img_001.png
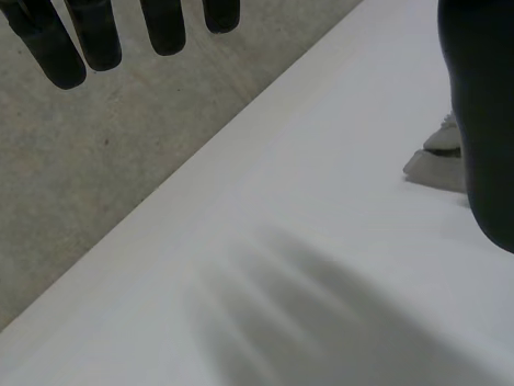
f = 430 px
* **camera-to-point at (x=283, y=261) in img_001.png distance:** 30.0 cm.
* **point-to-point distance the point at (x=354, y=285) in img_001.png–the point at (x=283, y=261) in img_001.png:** 6.9 cm.
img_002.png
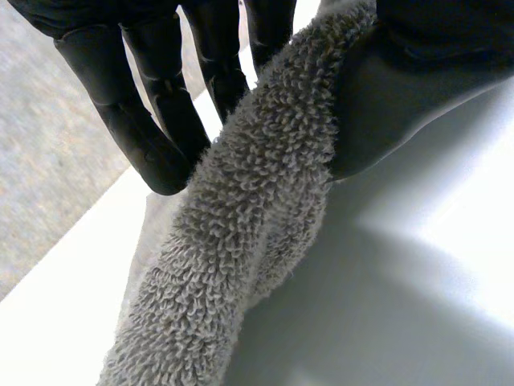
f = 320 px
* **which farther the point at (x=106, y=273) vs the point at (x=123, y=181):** The point at (x=123, y=181).
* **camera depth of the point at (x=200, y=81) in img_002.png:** 72.1 cm.
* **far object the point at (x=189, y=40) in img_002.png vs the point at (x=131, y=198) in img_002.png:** The point at (x=189, y=40) in img_002.png.
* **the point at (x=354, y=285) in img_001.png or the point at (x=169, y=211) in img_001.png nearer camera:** The point at (x=354, y=285) in img_001.png.
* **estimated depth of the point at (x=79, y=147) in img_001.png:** 58.3 cm.
